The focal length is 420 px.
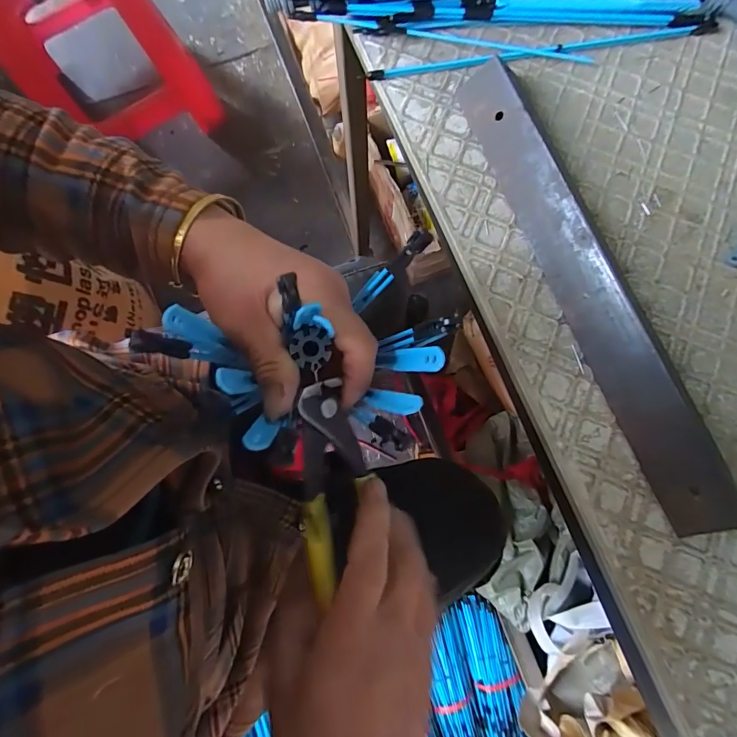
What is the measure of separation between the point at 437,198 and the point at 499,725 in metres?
0.98

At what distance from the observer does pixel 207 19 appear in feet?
3.87

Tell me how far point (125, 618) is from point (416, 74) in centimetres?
36.0

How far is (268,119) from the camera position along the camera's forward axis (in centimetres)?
114.7

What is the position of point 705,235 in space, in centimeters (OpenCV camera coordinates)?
(22.6, -8.9, 27.3)

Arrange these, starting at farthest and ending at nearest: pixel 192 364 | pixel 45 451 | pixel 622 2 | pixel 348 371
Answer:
pixel 192 364 → pixel 622 2 → pixel 348 371 → pixel 45 451

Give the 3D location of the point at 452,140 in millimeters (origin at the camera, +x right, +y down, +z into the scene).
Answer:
(60, -161, 288)

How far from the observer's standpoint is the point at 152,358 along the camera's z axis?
394mm

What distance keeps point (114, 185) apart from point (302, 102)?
40.72 inches

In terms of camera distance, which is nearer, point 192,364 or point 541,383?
point 541,383

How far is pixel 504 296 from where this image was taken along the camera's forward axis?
0.882 ft

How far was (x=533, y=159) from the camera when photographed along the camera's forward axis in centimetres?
26.3

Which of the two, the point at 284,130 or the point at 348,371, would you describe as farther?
the point at 284,130

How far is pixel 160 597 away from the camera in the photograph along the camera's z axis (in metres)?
0.18

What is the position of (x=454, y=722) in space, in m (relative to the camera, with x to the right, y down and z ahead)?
(0.167, 0.675, 0.830)

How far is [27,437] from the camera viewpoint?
0.17 metres

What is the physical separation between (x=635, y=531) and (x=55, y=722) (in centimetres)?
27.6

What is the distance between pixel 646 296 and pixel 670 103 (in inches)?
5.88

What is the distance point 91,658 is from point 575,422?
0.26m

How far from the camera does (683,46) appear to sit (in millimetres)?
296

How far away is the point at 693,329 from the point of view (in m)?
0.26

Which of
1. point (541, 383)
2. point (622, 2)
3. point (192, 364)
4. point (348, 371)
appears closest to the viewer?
point (348, 371)

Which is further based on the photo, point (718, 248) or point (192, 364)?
point (192, 364)
